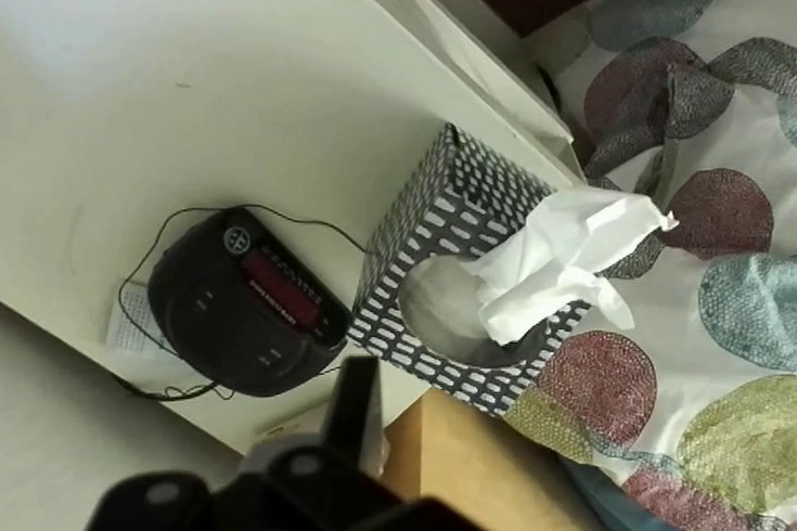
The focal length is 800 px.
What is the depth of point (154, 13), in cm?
50.2
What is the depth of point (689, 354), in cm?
67.9
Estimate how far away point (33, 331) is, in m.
0.64
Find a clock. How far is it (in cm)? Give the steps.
Position in the image: (239, 311)
Endpoints: (174, 243), (310, 379)
Span in pixels = √((310 - 174)² + (379 - 243)²) = 192 px
Actual span ≈ 13.6 cm
Distance = focal length × actual span / span in pixels = 800 × 13.6 / 192 = 56.7 cm
